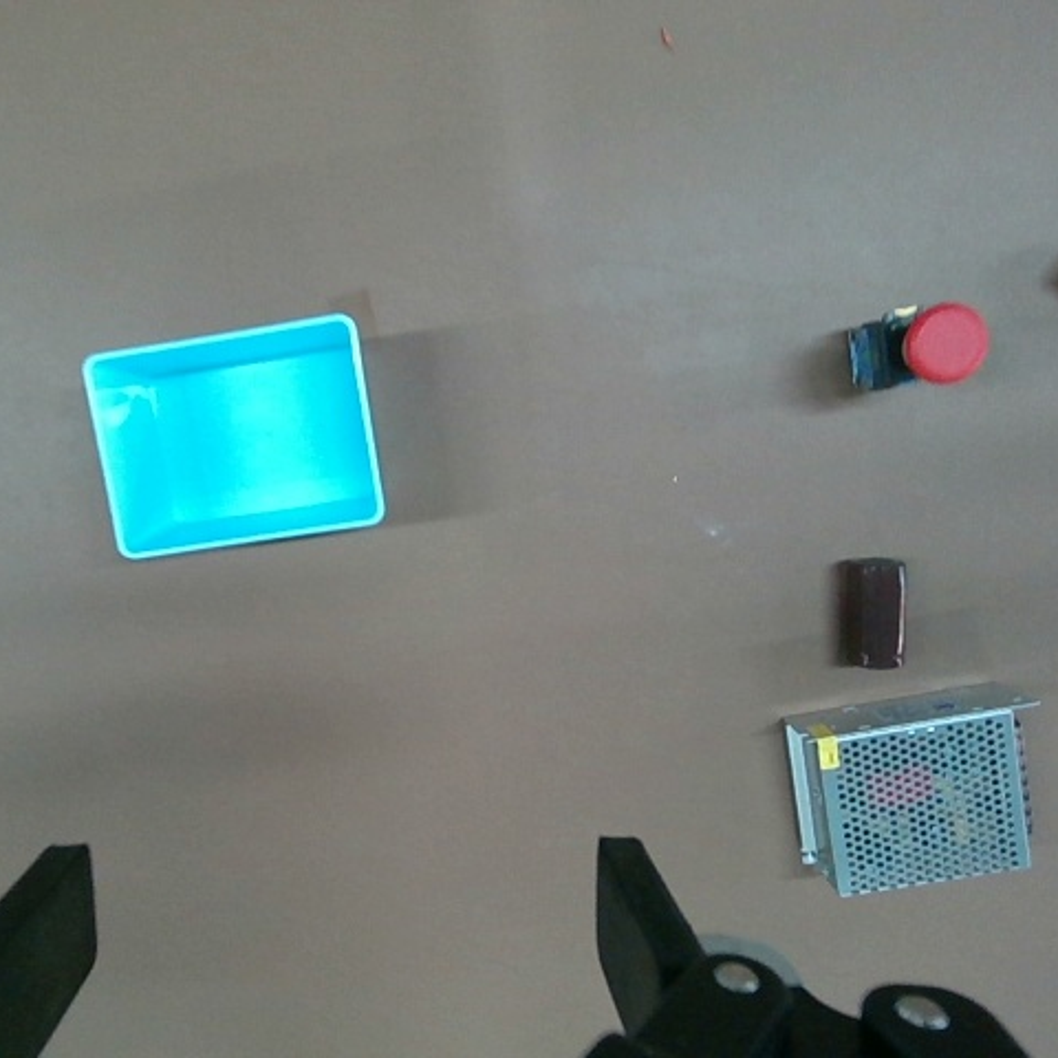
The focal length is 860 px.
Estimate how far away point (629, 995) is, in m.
0.128
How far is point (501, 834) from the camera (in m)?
0.539
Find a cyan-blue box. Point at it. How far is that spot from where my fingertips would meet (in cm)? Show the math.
Where the fingertips would meet: pixel (350, 861), depth ≈ 16.4 cm
Cyan-blue box: pixel (234, 435), depth ≈ 51.1 cm
Ahead = object depth - fingertip depth = 51.1 - 16.4 = 34.7 cm
Right of the fingertips ≈ -9.1 cm
Down from the fingertips ≈ -12.4 cm
Straight-line distance = sqrt(ahead^2 + right^2 + down^2) = sqrt(34.7^2 + (-9.1)^2 + (-12.4)^2) = 38.0 cm
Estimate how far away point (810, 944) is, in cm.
54.0
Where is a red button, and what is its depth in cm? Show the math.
Location: (933, 347)
Opposite edges: (945, 303), (945, 384)
Size in pixels = 384 - 303 = 81 px
True size ≈ 3.9 cm
Distance from the camera = focal length * true size / size in pixels = 860 * 3.9 / 81 = 41.4 cm
